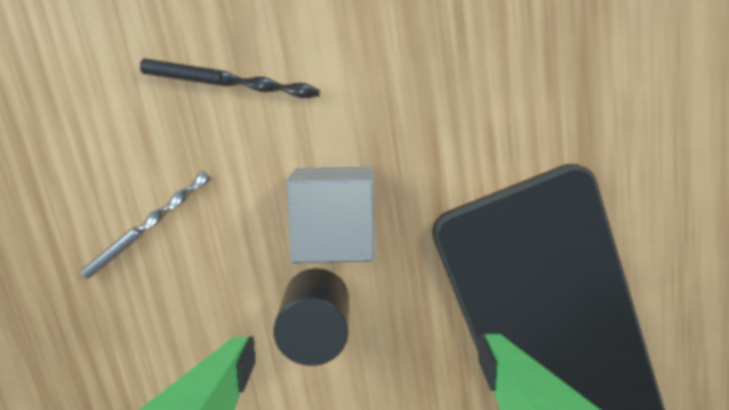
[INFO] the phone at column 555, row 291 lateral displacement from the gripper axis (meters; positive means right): 0.09
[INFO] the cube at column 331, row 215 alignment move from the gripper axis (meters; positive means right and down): (-0.01, -0.02)
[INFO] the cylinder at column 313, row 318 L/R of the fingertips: left
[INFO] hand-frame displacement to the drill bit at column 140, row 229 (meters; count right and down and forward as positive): (-0.10, -0.01, 0.09)
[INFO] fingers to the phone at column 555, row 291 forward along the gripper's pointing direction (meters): 0.10
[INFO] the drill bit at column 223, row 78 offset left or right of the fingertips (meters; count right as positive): -0.06
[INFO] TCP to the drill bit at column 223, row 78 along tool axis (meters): 0.10
